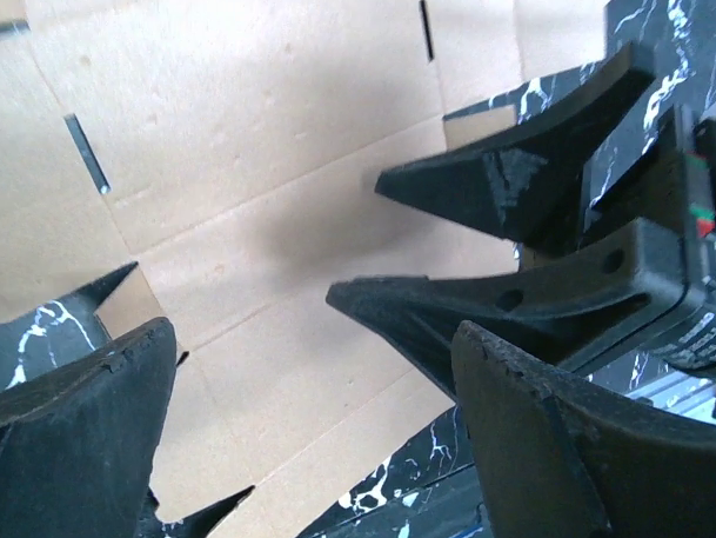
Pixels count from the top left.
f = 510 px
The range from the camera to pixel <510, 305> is 0.165 m.
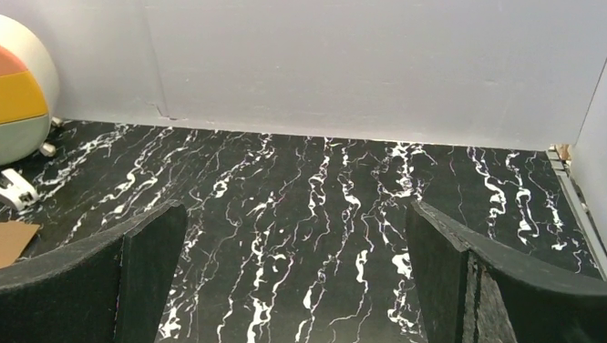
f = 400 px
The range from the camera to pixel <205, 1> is 0.692 m.
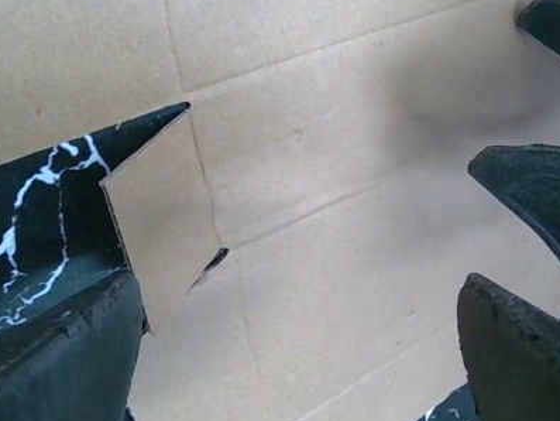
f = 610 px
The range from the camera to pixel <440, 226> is 0.237 m.
